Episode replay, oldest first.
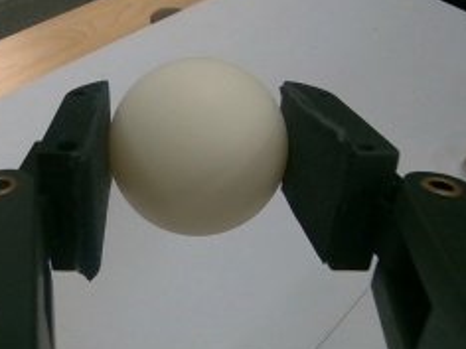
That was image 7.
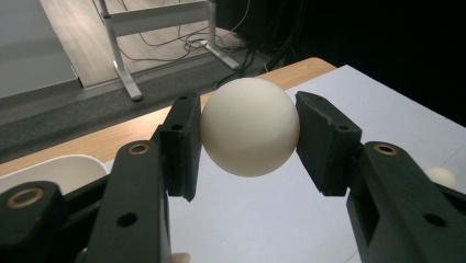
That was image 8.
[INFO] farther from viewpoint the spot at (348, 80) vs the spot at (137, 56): The spot at (137, 56).
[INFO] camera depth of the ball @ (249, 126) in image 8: 98 millimetres.
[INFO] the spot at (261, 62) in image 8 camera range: 2008 millimetres.
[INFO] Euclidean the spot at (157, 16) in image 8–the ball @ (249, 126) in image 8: 1902 millimetres.
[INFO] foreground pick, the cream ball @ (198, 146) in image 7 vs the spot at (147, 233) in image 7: The cream ball @ (198, 146) in image 7.
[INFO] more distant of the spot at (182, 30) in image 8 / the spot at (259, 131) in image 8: The spot at (182, 30) in image 8.
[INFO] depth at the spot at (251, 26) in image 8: 1918 millimetres.
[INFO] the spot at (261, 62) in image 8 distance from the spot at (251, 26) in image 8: 297 millimetres.
